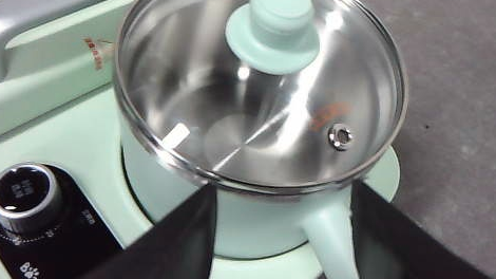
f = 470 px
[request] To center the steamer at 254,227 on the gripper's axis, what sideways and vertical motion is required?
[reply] left 0.6in and down 3.2in
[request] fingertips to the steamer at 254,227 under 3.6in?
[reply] no
